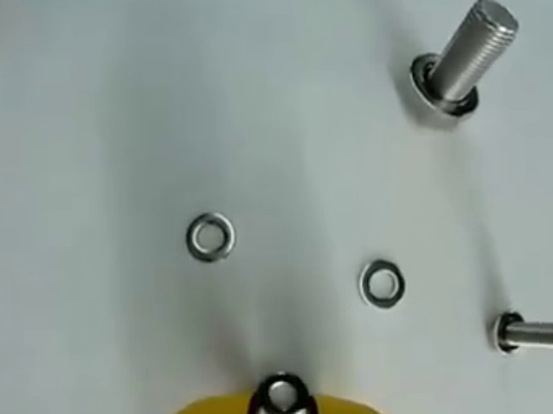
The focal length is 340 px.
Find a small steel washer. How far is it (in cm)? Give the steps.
Location: (380, 266)
Endpoints: (382, 261), (382, 308)
Size in the image = 308 − 261 = 47 px
Real size ≈ 1.8 cm
Depth = focal length × real size ÷ size in the image = 340 × 1.8 ÷ 47 = 13.0 cm
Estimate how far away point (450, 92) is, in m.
0.119
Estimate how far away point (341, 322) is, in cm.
12.7
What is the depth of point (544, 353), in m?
0.122
